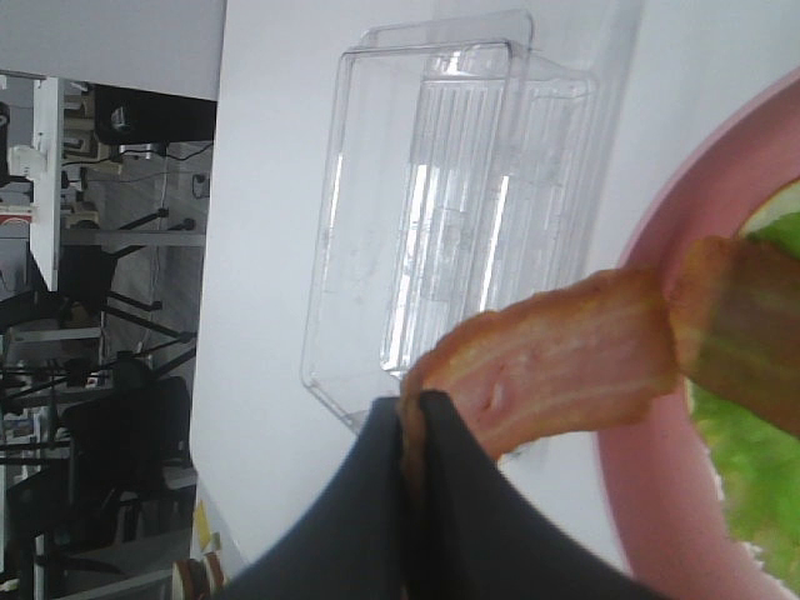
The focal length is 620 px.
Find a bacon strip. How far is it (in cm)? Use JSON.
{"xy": [734, 299], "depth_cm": 17.8}
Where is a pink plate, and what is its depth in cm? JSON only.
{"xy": [681, 553], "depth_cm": 20.5}
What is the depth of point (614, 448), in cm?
21.3
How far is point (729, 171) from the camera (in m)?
0.188
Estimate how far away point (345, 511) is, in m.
0.078
